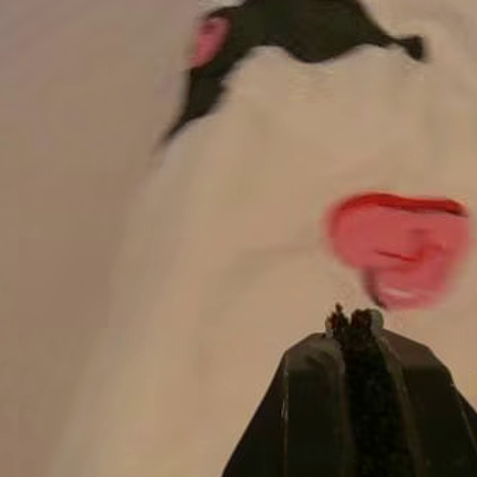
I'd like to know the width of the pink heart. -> 63 mm.
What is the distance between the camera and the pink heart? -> 270 mm.
